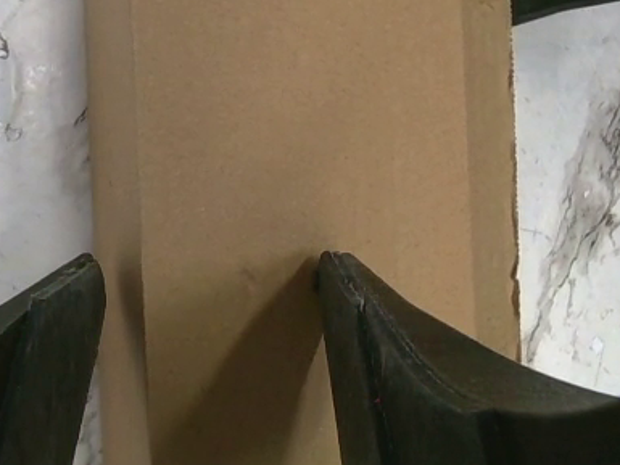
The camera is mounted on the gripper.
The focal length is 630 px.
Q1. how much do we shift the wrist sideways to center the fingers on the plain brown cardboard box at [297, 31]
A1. My estimate is 0.8 in right.

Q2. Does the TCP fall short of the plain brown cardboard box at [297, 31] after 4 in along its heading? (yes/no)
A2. no

